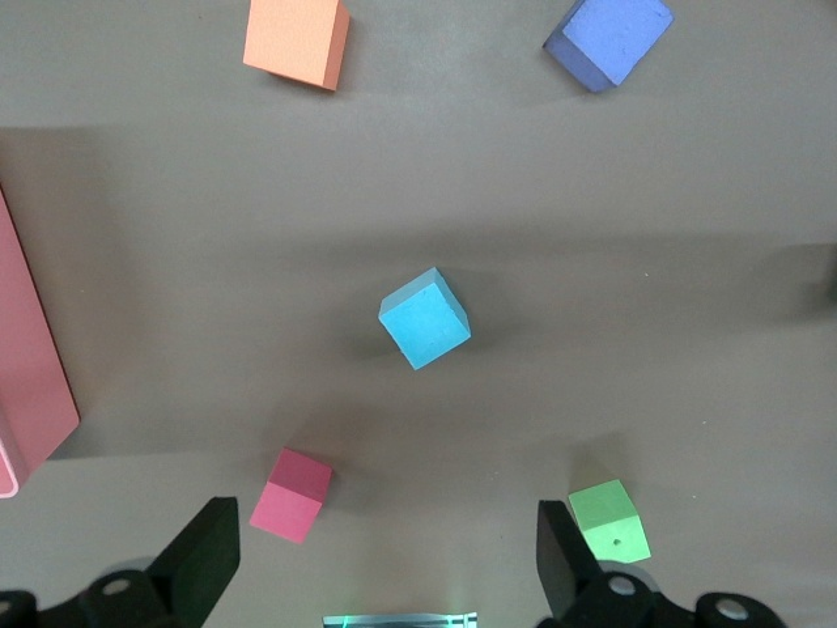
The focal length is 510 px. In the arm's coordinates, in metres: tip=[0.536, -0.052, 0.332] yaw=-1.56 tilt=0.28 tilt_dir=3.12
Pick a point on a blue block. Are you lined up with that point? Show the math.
Blue block: pixel (423, 314)
Where the gripper would land: (414, 255)
Offset right in the picture ≈ 0.009 m
Offset up in the picture ≈ -0.036 m
Picture right, in the arm's axes = (cos(yaw), sin(yaw)) = (cos(-1.56), sin(-1.56)) = (0.011, -1.000)
Picture up, in the arm's axes = (-sin(yaw), cos(yaw)) = (1.000, 0.011)
Move = offset right × picture right + offset up × picture up = 0.009 × (0.011, -1.000) + (-0.036) × (1.000, 0.011) = (-0.036, -0.009) m
Target = tip + move = (0.536, -0.052) + (-0.036, -0.009) = (0.500, -0.061) m
Length of the move = √((-0.036)² + (-0.009)²) = 0.037 m
Lined up (within 0.02 m)? 0.037 ≥ 0.02, so no
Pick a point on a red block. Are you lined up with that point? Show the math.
Red block: pixel (292, 500)
Where the gripper would land: (414, 255)
Offset right in the picture ≈ -0.126 m
Offset up in the picture ≈ -0.233 m
Picture right, in the arm's axes = (cos(yaw), sin(yaw)) = (cos(-1.56), sin(-1.56)) = (0.011, -1.000)
Picture up, in the arm's axes = (-sin(yaw), cos(yaw)) = (1.000, 0.011)
Move = offset right × picture right + offset up × picture up = -0.126 × (0.011, -1.000) + (-0.233) × (1.000, 0.011) = (-0.234, 0.123) m
Target = tip + move = (0.536, -0.052) + (-0.234, 0.123) = (0.302, 0.071) m
Length of the move = √((-0.234)² + 0.123²) = 0.264 m
Lined up (within 0.02 m)? 0.264 ≥ 0.02, so no
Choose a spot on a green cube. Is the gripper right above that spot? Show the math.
Green cube: pixel (608, 522)
Where the gripper would land: (414, 255)
Offset right in the picture ≈ 0.195 m
Offset up in the picture ≈ -0.266 m
Picture right, in the arm's axes = (cos(yaw), sin(yaw)) = (cos(-1.56), sin(-1.56)) = (0.011, -1.000)
Picture up, in the arm's axes = (-sin(yaw), cos(yaw)) = (1.000, 0.011)
Move = offset right × picture right + offset up × picture up = 0.195 × (0.011, -1.000) + (-0.266) × (1.000, 0.011) = (-0.264, -0.198) m
Target = tip + move = (0.536, -0.052) + (-0.264, -0.198) = (0.272, -0.250) m
Length of the move = √((-0.264)² + (-0.198)²) = 0.330 m
Lined up (within 0.02 m)? 0.330 ≥ 0.02, so no
